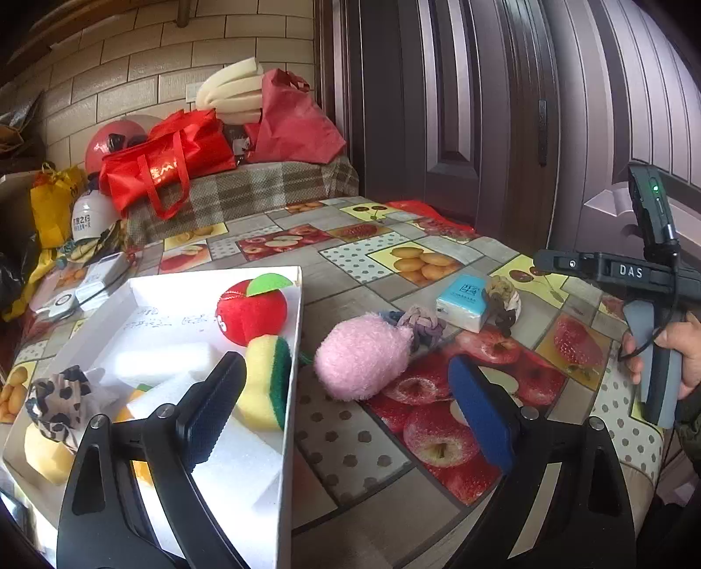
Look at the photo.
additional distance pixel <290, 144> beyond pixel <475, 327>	465 millimeters.
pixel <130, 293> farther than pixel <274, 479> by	150 millimeters.
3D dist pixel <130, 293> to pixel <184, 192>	411 millimeters.
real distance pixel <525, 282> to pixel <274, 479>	379 millimeters.
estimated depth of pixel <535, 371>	191 millimeters.
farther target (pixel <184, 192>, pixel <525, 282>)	Pixel <184, 192>.
